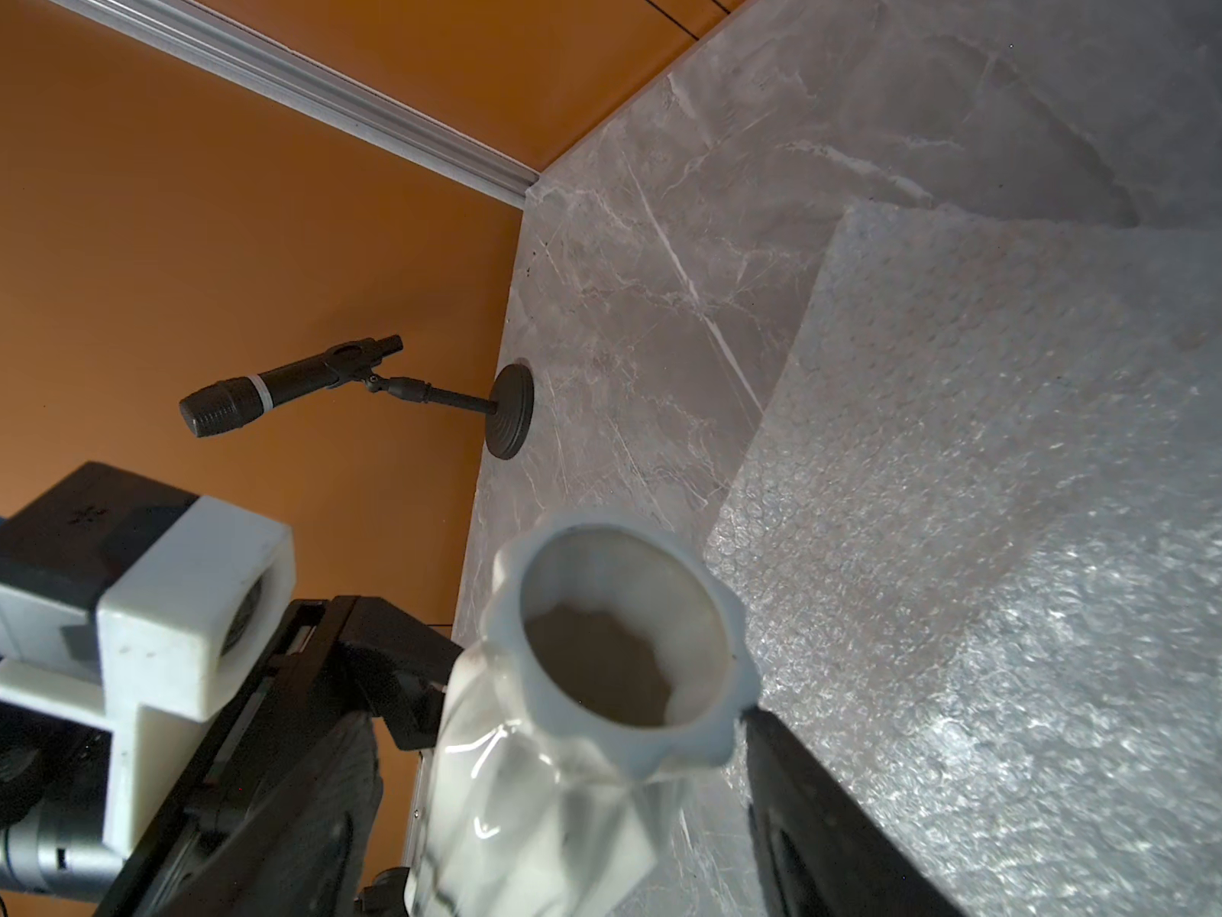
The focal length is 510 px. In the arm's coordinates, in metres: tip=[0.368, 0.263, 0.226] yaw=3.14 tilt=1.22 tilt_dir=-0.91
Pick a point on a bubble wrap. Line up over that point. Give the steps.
Bubble wrap: at (1009, 539)
Going straight down, the gripper lands at: (1036, 704)
Gap right in the picture ≈ 0.007 m, ignoring height (the point only appears left of the landing spot because of the viewpoint)
Gap up in the picture ≈ 0.057 m
Picture right, in the arm's axes = (cos(yaw), sin(yaw)) = (cos(3.14), sin(3.14)) = (-1.000, 0.002)
Picture up, in the arm's axes = (-sin(yaw), cos(yaw)) = (-0.002, -1.000)
Move = gap right · picture right + gap up · picture up = 0.007 · (-1.000, 0.002) + 0.057 · (-0.002, -1.000) = (-0.007, -0.057) m
New position = tip + move = (0.368, 0.263) + (-0.007, -0.057) = (0.361, 0.206) m
Distance to move = √((-0.007)² + (-0.057)²) = 0.057 m
Already lined up (within 0.02 m)? 0.057 ≥ 0.02, so no
